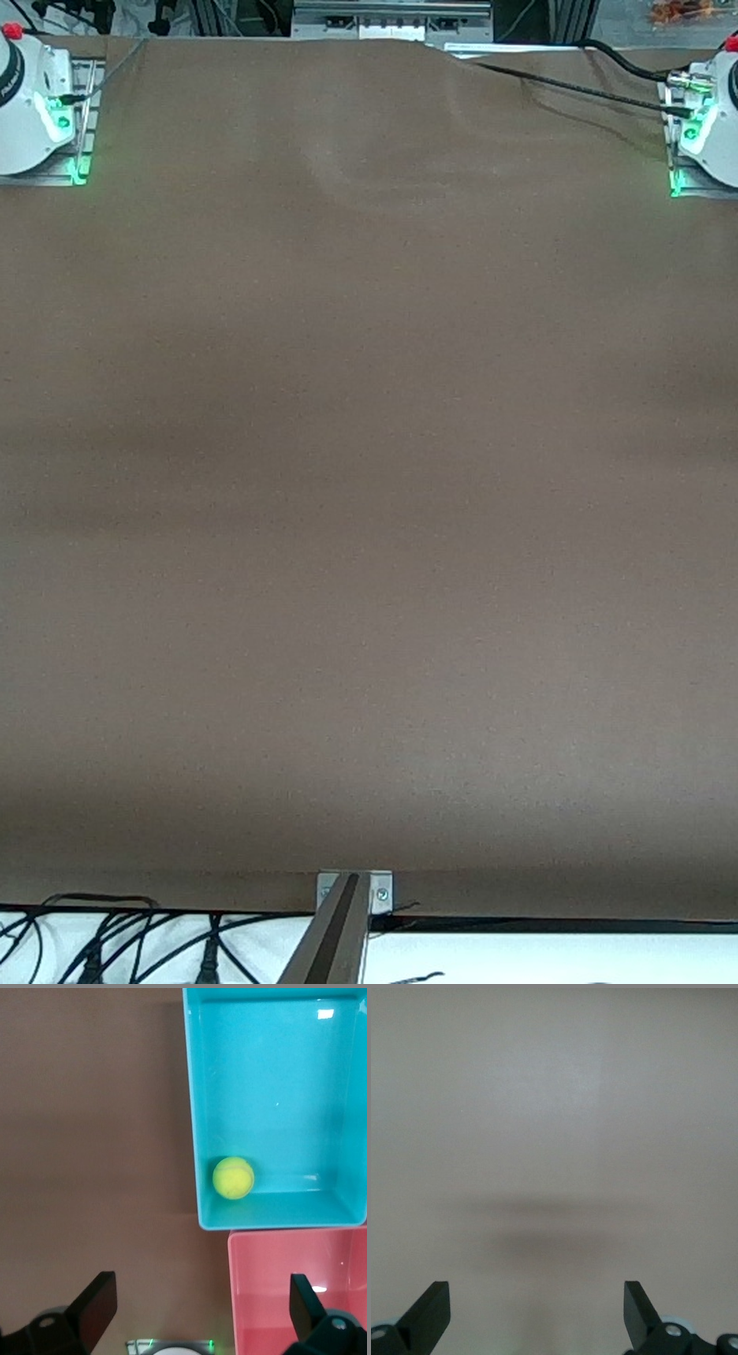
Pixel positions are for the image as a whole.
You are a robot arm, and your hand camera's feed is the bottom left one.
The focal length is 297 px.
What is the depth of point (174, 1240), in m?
0.555
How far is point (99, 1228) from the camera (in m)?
0.545
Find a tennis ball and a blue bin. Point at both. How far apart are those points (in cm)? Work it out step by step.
Tennis ball: pixel (232, 1177), depth ≈ 44.4 cm
Blue bin: pixel (194, 1102), depth ≈ 35.5 cm
Gap in the image plane ≈ 10.2 cm
Depth gap = 44.4 − 35.5 = 8.9 cm
Total distance = √(gap in the image plane² + depth gap²) = √(10.2² + 8.9²) = 13.5 cm
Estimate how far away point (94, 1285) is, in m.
0.133
